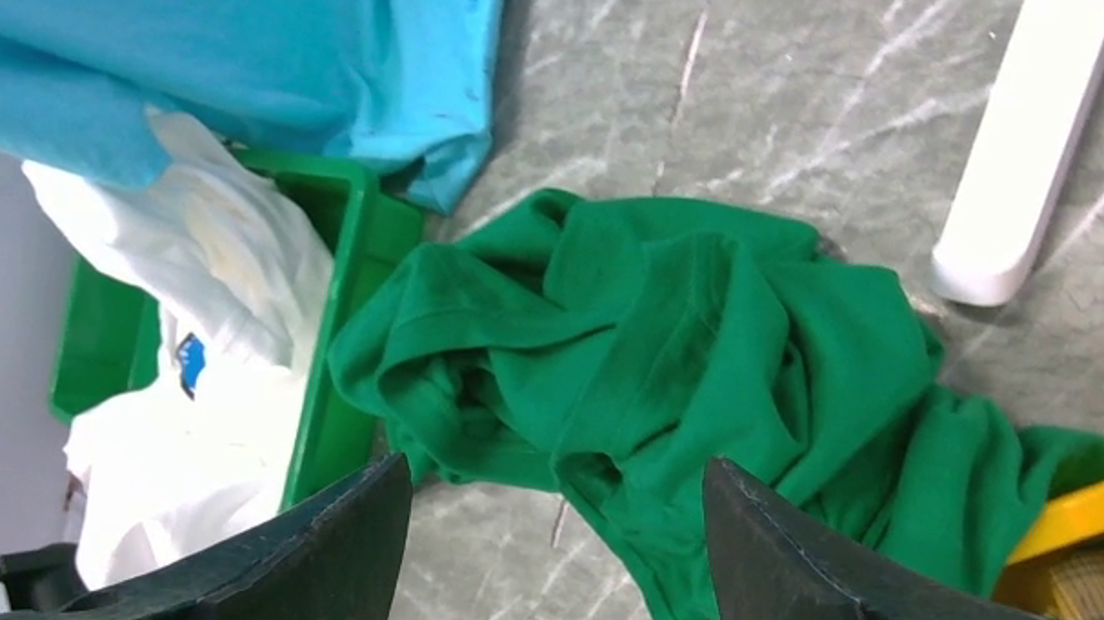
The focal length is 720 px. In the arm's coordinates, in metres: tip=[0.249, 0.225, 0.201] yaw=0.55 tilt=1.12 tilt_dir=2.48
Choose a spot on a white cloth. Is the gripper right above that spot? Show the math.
White cloth: pixel (177, 473)
Going straight down, the gripper lands at: (830, 473)
Error right in the image ≈ -0.380 m
Error up in the image ≈ -0.002 m
Image right, in the arm's axes = (cos(yaw), sin(yaw)) = (cos(0.55), sin(0.55)) = (0.853, 0.523)
Image up, in the arm's axes = (-sin(yaw), cos(yaw)) = (-0.523, 0.853)
Move = error right * image right + error up * image up = -0.380 * (0.853, 0.523) + (-0.002) * (-0.523, 0.853) = (-0.323, -0.200) m
Target = tip + move = (0.249, 0.225) + (-0.323, -0.200) = (-0.074, 0.025) m
Length of the move = sqrt((-0.323)^2 + (-0.200)^2) = 0.380 m
Lined up (within 0.02 m)? 0.380 >= 0.02, so no
